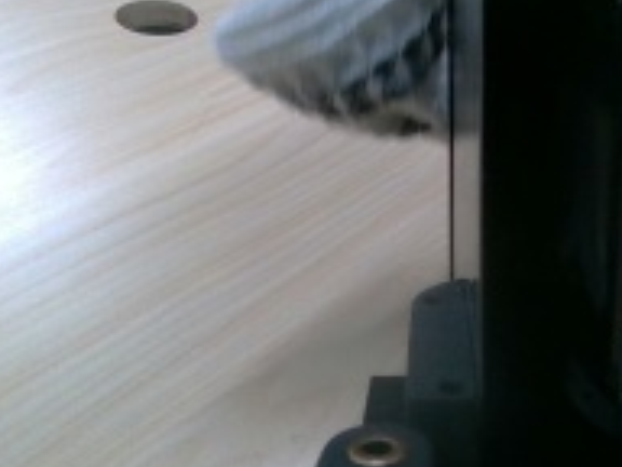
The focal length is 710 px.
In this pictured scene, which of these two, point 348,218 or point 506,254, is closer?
point 506,254

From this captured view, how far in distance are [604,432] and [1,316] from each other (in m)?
0.271

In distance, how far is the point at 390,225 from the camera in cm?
34.5

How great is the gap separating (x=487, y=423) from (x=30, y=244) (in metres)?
0.290

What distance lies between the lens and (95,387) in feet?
0.877

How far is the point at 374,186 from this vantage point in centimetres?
36.9

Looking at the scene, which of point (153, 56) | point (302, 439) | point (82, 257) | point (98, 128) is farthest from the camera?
point (153, 56)

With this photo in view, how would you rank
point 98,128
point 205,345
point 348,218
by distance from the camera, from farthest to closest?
point 98,128 > point 348,218 > point 205,345

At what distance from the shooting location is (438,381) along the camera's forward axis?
82 mm

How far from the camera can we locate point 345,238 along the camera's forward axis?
337 mm

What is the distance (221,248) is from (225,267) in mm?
13

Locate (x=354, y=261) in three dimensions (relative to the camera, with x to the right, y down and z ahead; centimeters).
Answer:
(2.1, 1.3, 32.5)

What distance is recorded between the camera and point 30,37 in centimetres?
45.3

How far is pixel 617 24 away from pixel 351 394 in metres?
0.229

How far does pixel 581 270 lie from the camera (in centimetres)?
5.8

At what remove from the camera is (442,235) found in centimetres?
34.2

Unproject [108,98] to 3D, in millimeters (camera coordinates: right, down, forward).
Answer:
(-106, -71, 411)

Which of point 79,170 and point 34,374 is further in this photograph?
point 79,170

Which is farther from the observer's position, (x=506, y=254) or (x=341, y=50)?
(x=341, y=50)

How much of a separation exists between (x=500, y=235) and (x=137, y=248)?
279 millimetres

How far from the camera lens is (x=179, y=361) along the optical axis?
27.8 centimetres

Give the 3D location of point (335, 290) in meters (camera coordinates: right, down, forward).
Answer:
(0.011, 0.025, 0.310)

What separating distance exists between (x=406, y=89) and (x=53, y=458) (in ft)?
0.547
